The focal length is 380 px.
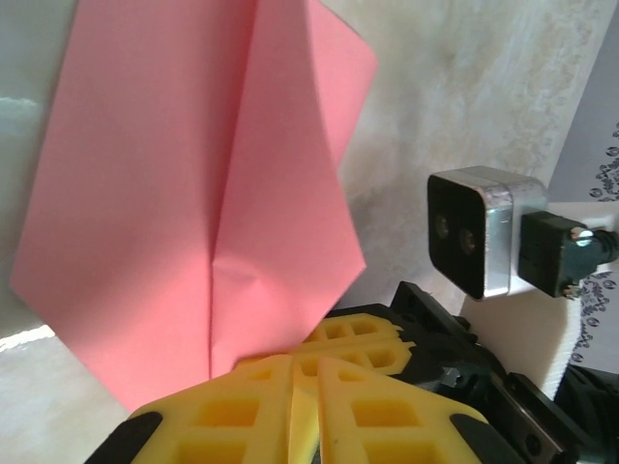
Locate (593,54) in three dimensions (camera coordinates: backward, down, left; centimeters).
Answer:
(-43.4, -20.9, -33.5)

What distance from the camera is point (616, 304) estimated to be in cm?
53.6

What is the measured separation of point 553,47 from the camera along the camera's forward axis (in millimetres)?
315

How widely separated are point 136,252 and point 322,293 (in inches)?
2.14

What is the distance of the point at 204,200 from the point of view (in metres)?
0.11

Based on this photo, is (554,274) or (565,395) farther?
(565,395)

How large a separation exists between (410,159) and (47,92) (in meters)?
0.16

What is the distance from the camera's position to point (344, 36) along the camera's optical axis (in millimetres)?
131

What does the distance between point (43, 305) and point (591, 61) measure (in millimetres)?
571

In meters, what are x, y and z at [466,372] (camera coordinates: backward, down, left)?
(-0.115, 0.042, -0.050)

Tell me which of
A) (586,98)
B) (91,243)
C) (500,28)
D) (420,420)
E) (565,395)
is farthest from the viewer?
(586,98)

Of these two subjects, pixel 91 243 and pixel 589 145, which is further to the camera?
pixel 589 145

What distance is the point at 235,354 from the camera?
0.12 metres

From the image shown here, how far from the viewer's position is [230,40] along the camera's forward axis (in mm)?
101

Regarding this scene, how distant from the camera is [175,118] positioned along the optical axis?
97 mm

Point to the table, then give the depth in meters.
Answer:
[464, 86], 0.215 meters

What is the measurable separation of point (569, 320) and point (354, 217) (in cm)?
9.0

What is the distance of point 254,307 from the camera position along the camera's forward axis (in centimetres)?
11.9
